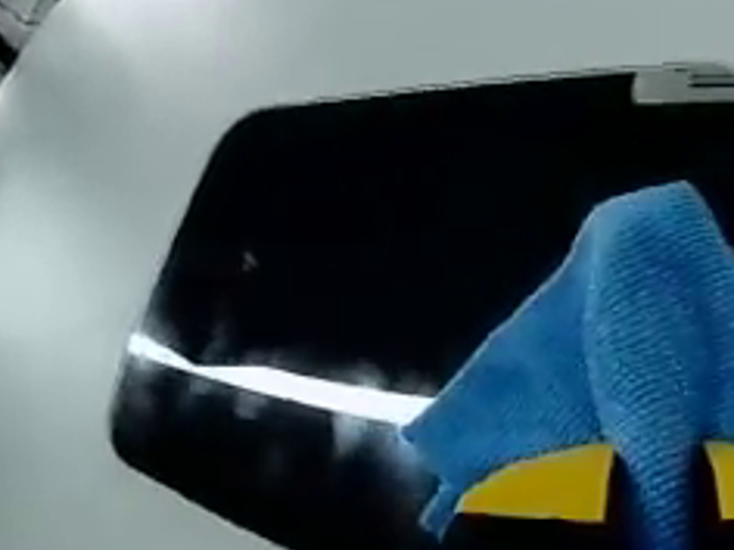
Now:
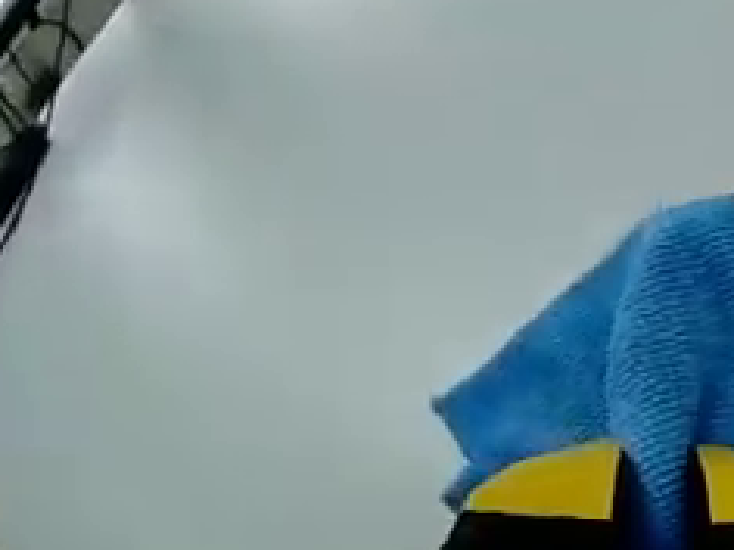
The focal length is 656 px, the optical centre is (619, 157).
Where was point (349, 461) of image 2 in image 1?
[107, 271]
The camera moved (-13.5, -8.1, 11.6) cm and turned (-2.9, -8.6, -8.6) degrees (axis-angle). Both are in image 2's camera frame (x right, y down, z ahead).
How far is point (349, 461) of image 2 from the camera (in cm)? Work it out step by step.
In image 1: (107, 271)
Lens distortion: too large to triangulate
Depth ≈ 16.3 cm
